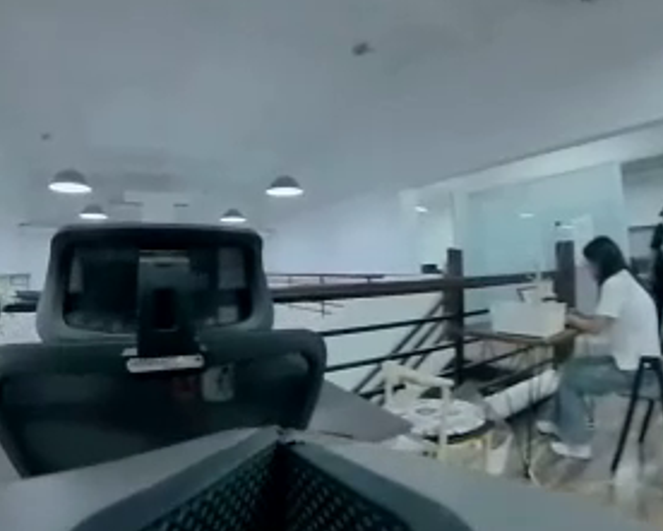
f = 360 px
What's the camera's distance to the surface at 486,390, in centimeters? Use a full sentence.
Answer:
From the viewpoint of this photo, the surface at 486,390 is 236.5 centimeters away.
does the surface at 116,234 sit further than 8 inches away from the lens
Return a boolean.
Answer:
True
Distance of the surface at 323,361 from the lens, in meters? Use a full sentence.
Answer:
The distance from the camera to the surface at 323,361 is 0.567 meters.
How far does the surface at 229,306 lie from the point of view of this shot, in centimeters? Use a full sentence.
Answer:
The surface at 229,306 sits 51.6 centimeters from the camera.
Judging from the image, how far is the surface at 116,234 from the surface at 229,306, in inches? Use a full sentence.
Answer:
The segment joining the surface at 116,234 and the surface at 229,306 has a length of 7.6 inches.
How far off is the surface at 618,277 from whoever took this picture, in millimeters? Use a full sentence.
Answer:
Measured from the camera, the surface at 618,277 is 1610 millimeters away.
